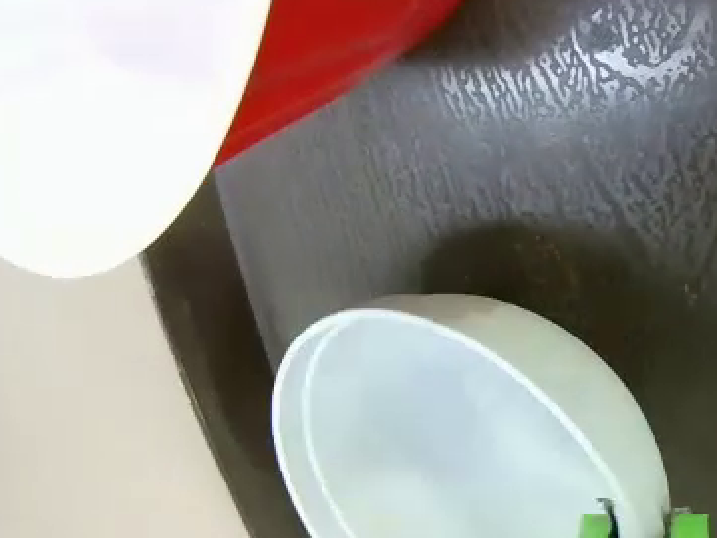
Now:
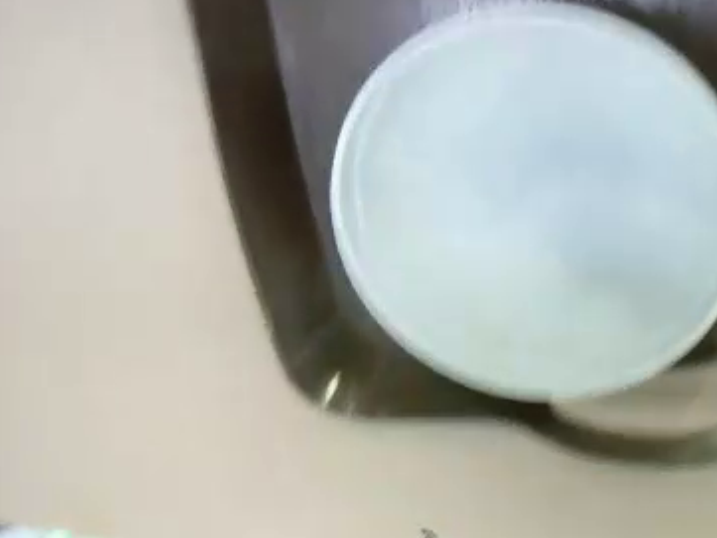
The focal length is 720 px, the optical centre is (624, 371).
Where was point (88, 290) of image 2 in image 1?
[87, 465]
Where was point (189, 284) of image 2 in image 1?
[182, 478]
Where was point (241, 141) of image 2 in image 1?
[208, 377]
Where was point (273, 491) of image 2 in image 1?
out of view
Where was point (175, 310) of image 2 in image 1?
[172, 498]
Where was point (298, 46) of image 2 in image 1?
[257, 274]
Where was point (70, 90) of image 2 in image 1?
[44, 279]
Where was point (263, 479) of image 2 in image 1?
out of view
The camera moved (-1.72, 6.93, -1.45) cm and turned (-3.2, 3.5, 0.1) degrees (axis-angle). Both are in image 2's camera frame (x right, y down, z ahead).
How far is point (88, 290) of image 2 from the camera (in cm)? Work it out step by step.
Match in image 1: (87, 465)
Lens distortion: too large to triangulate
Depth by eye ≈ 27.6 cm
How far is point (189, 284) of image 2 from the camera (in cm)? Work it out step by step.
Match in image 1: (182, 478)
Lens distortion: too large to triangulate
Depth by eye ≈ 27.0 cm
